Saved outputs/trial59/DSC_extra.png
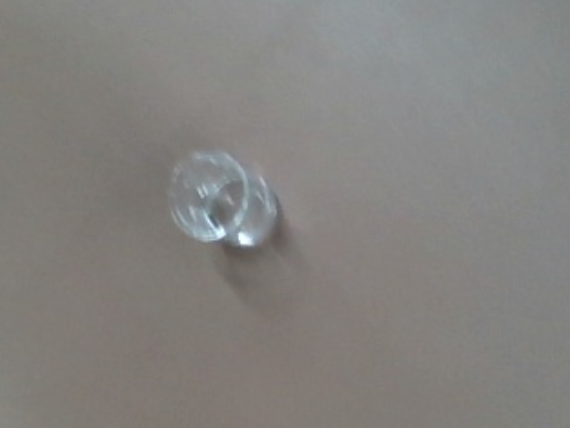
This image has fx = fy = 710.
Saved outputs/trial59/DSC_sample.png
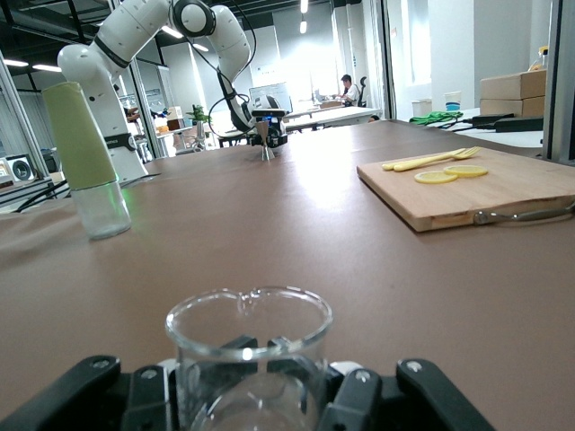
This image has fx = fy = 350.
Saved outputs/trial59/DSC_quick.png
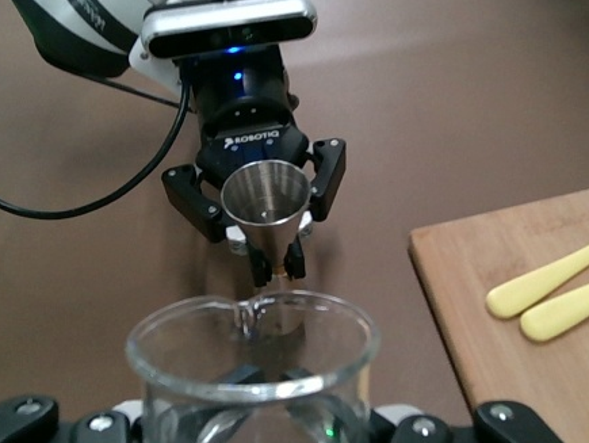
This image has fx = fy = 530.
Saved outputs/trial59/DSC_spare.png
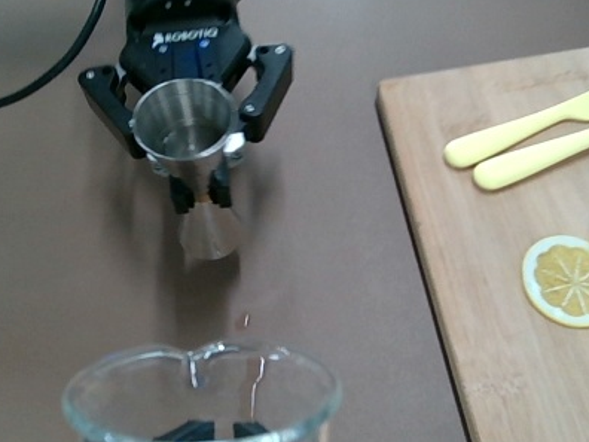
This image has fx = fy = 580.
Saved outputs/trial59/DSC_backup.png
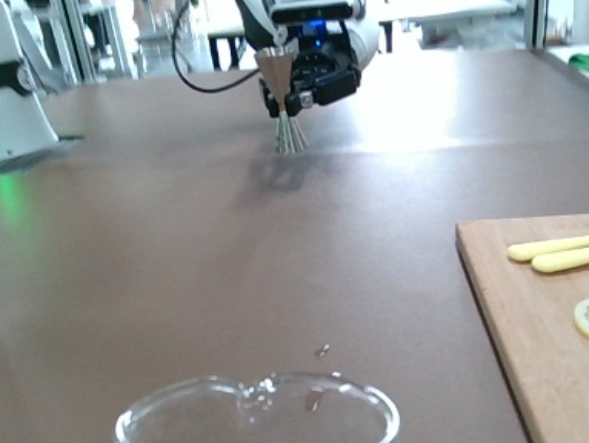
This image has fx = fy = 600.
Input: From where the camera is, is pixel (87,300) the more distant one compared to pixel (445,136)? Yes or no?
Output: no
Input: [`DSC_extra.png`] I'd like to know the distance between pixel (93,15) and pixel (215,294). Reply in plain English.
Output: Roughly 0.221 metres in a straight line.
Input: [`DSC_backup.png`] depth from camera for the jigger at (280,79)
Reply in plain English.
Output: 0.778 metres or so.
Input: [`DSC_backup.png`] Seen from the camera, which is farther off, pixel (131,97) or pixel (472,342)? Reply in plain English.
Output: Pixel (131,97) is the more distant one.
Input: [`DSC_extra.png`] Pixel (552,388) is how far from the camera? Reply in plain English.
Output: That's 0.377 metres.
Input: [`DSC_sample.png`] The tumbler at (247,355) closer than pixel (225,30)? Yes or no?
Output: yes
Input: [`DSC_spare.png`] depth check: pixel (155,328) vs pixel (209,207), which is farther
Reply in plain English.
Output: Pixel (155,328).
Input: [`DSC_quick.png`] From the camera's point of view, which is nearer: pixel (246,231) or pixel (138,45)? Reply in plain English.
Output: Pretty sure it's pixel (246,231).
